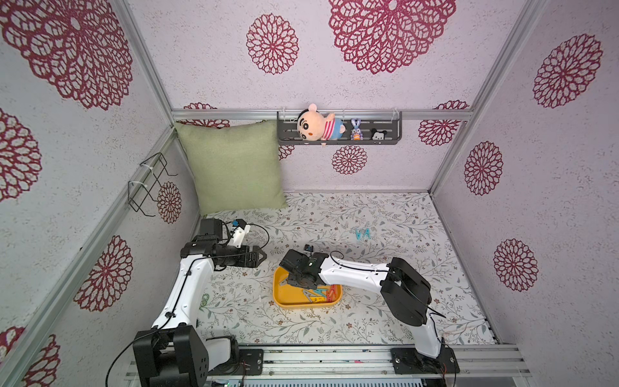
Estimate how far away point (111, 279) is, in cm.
68.7
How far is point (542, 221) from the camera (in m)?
0.699
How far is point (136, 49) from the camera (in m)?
0.757
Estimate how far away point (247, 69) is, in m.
0.846
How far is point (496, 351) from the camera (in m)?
0.788
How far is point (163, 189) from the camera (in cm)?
93.8
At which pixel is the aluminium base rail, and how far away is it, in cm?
(409, 359), 75.5 cm
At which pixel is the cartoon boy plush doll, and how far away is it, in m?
(312, 125), 0.861 m
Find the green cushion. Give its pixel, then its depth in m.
(237, 167), 0.985 m
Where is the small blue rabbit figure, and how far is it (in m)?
(357, 133), 0.921 m
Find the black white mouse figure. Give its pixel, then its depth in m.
(376, 135), 0.937 m
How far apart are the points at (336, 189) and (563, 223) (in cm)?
85.4
